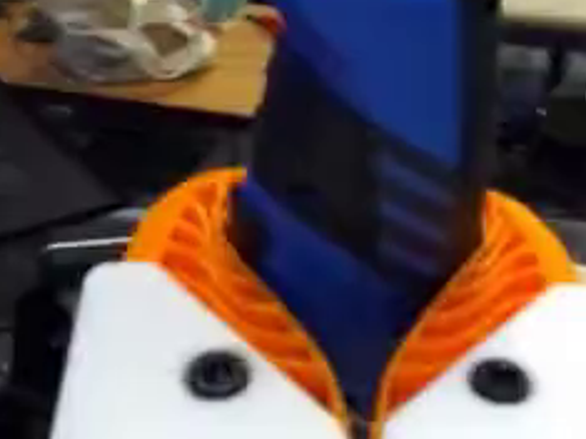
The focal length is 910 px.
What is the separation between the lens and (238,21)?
1707 mm

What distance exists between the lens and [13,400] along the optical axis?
39.0 cm

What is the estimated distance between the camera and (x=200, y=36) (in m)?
1.48

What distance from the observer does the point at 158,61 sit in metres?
1.43

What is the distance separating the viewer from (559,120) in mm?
2568

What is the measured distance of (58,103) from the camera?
141.5 cm

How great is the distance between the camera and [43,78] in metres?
1.44

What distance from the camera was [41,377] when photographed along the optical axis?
0.37 meters
